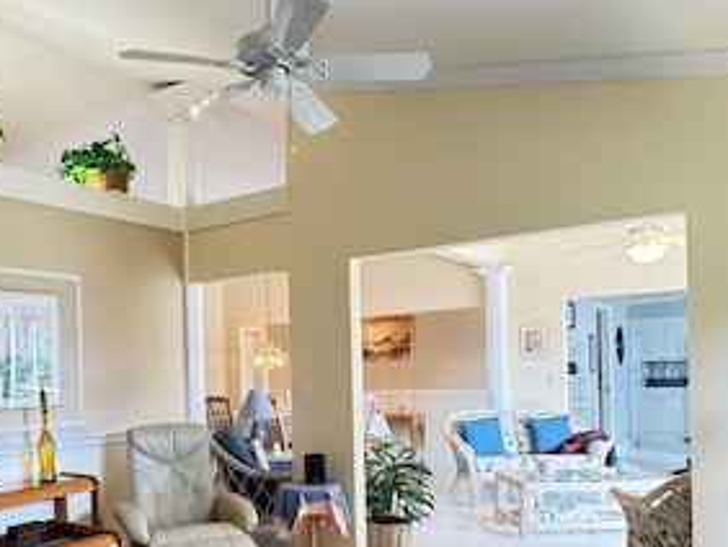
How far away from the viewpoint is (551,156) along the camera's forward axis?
3.72 metres

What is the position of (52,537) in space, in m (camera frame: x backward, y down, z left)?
(-3.17, 1.47, 1.73)

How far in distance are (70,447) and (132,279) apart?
1295 mm

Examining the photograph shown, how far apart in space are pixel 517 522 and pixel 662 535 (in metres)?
1.94

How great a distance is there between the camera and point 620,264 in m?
7.50

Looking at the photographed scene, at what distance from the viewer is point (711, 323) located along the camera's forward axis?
129 inches

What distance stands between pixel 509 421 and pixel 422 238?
3.31 m

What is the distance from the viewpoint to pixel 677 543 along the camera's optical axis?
341 cm

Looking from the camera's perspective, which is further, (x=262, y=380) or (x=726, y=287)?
(x=262, y=380)

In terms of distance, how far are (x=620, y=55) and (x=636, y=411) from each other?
8.59m

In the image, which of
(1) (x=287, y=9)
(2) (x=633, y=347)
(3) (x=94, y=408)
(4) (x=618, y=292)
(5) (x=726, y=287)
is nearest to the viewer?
(1) (x=287, y=9)

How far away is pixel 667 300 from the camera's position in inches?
410

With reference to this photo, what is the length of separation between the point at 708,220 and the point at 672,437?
8.77 meters

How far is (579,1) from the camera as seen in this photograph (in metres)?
3.05

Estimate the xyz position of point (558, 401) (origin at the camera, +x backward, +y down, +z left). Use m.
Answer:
(-7.65, 1.55, -2.17)

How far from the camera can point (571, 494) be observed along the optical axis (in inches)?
208

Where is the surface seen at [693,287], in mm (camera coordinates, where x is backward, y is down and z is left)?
(-3332, 112, -1517)

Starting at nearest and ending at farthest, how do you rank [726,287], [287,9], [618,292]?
1. [287,9]
2. [726,287]
3. [618,292]

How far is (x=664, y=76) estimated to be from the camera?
11.6 ft

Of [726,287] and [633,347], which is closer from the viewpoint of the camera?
[726,287]

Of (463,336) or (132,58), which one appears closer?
(132,58)

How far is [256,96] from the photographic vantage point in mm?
5685

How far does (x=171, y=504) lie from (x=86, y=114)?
3.24 m
